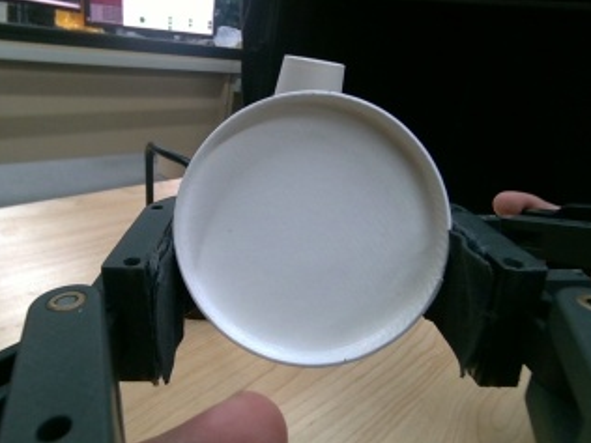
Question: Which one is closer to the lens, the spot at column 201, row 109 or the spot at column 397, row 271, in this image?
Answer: the spot at column 397, row 271

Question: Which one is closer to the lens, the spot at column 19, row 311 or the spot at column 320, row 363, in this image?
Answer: the spot at column 320, row 363

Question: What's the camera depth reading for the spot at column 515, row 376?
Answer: 81 millimeters

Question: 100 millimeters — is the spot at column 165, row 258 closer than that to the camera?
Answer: yes

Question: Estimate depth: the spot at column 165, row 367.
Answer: 81 millimeters

